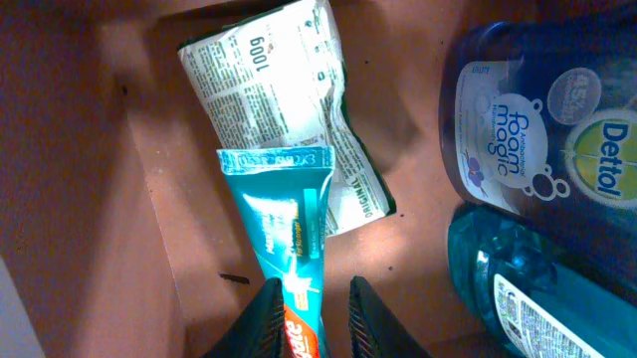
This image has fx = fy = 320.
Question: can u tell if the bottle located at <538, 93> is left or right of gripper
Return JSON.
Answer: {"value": "right"}

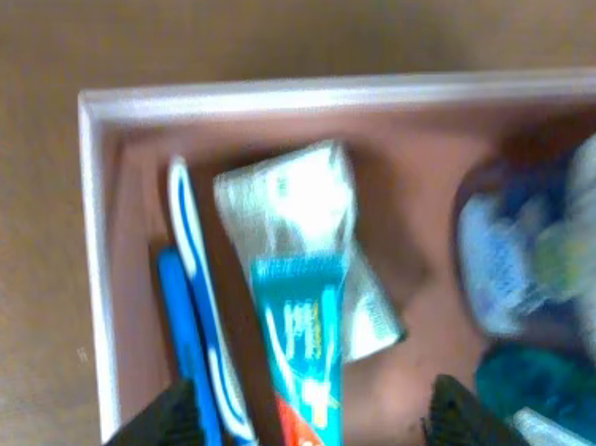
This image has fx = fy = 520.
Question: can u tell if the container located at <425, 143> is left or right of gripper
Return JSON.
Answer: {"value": "right"}

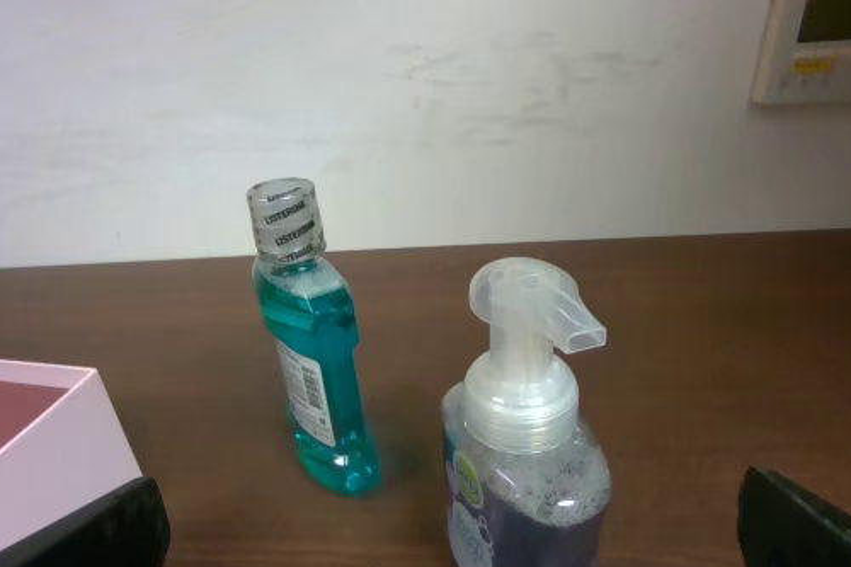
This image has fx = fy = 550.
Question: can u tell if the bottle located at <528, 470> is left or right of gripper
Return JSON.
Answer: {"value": "right"}

